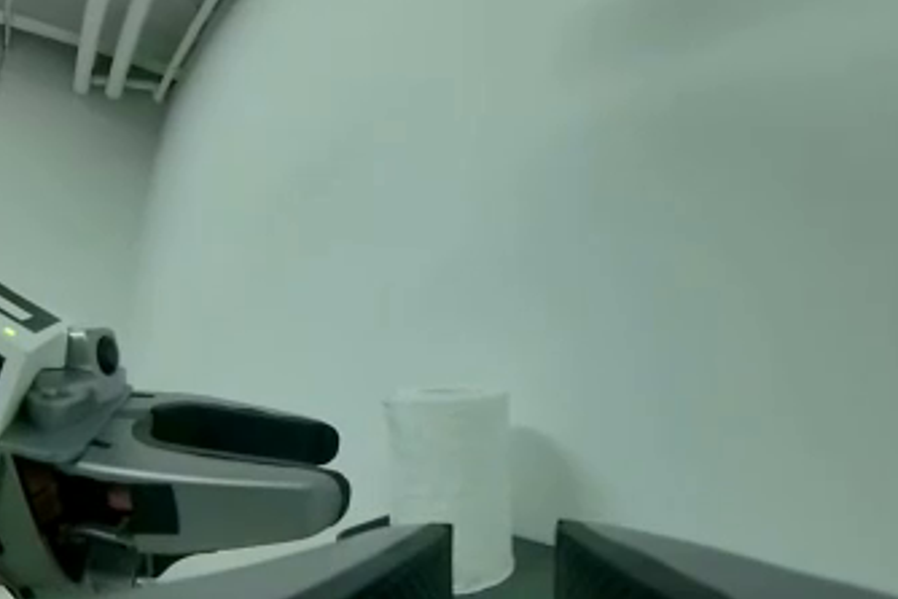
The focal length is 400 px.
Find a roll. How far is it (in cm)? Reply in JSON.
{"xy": [450, 476], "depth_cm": 19.1}
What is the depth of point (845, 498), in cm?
15.0
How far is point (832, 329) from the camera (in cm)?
16.1
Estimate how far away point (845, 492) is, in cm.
15.0
